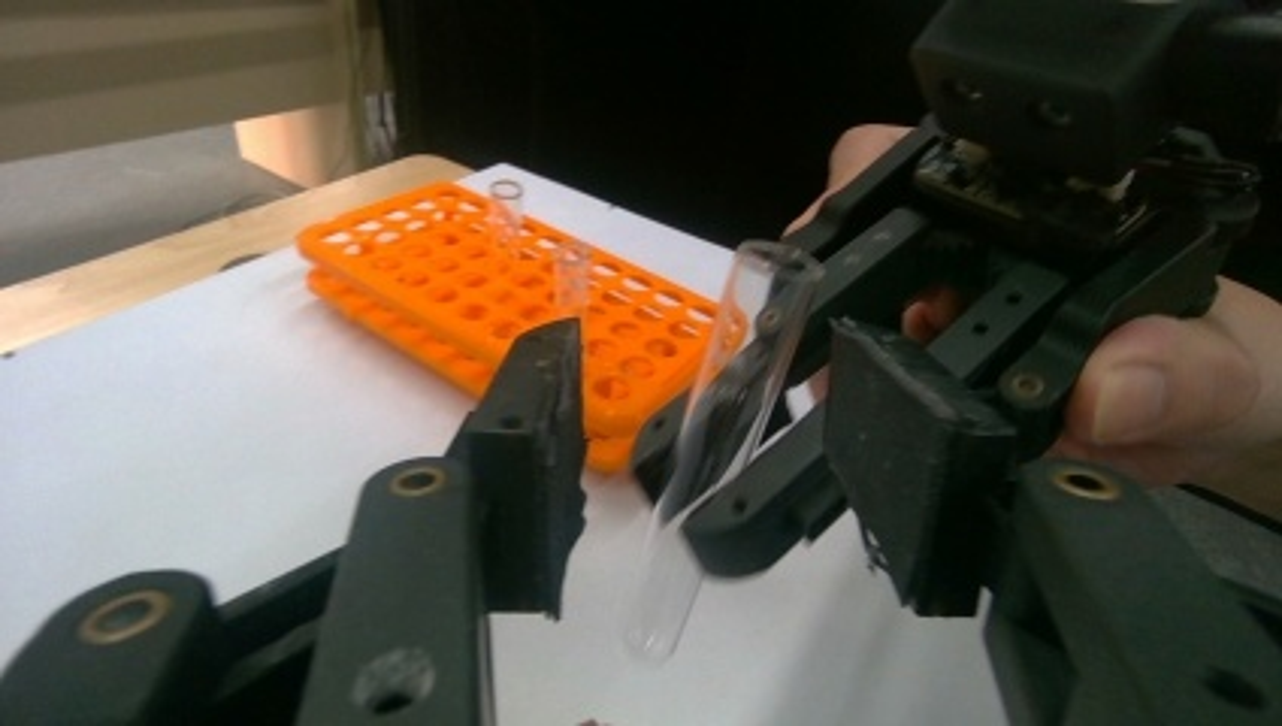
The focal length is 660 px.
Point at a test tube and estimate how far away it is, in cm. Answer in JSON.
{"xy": [706, 458], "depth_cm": 12.5}
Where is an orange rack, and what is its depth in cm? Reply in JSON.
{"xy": [445, 291], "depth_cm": 35.8}
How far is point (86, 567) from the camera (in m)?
0.255
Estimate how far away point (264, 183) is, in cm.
198.1
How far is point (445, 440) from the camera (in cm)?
33.5
